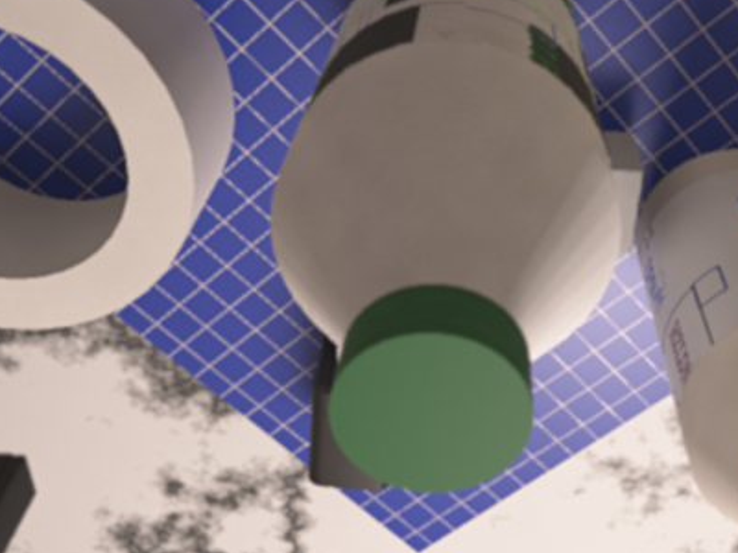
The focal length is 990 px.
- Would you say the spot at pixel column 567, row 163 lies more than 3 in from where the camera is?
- Yes.
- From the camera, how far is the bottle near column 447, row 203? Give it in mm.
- 160 mm.
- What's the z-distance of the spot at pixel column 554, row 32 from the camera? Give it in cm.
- 21.6 cm.
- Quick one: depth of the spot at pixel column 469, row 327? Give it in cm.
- 14.1 cm.
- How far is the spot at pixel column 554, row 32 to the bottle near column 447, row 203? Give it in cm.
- 7.6 cm.
